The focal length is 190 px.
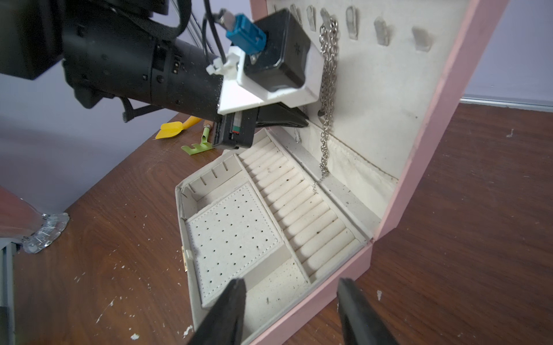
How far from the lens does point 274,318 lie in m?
0.18

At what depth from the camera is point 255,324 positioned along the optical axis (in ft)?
0.69

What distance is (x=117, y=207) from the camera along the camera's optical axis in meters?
0.46

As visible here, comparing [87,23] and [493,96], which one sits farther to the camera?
[493,96]

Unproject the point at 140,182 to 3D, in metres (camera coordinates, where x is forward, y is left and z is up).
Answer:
(0.491, 0.357, -0.022)

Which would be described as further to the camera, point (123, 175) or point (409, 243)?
point (123, 175)

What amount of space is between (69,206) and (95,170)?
10.5 cm

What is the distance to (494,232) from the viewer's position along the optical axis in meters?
0.22

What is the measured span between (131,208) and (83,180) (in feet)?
0.78

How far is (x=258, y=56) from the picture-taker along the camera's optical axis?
4.69 inches

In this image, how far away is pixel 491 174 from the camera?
0.26 metres

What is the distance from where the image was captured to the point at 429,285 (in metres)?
0.21

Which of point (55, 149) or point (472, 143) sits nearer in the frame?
point (472, 143)

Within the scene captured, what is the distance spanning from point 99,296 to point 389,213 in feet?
1.52

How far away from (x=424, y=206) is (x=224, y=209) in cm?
27.7

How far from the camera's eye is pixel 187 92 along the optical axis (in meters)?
0.18

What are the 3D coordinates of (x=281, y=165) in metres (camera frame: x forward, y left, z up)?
(0.314, 0.000, 0.012)
